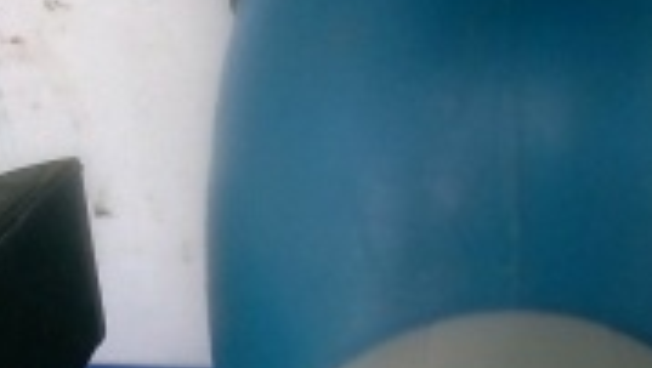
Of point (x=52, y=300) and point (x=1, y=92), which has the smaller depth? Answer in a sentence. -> Pretty sure it's point (x=52, y=300).
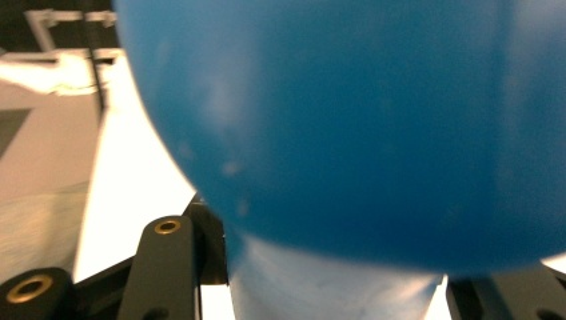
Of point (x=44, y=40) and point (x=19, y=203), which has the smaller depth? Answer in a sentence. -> Pretty sure it's point (x=19, y=203).
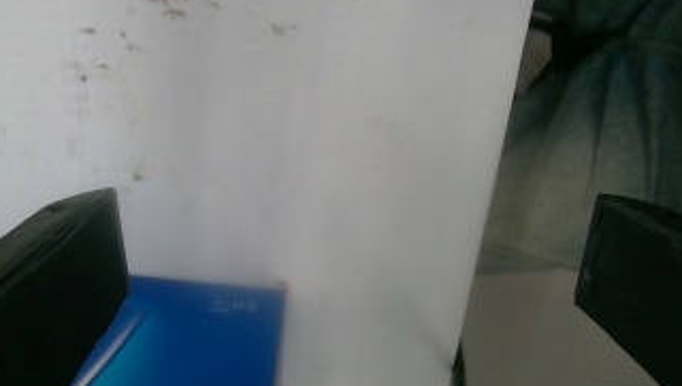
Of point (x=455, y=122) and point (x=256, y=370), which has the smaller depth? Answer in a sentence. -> Pretty sure it's point (x=256, y=370).
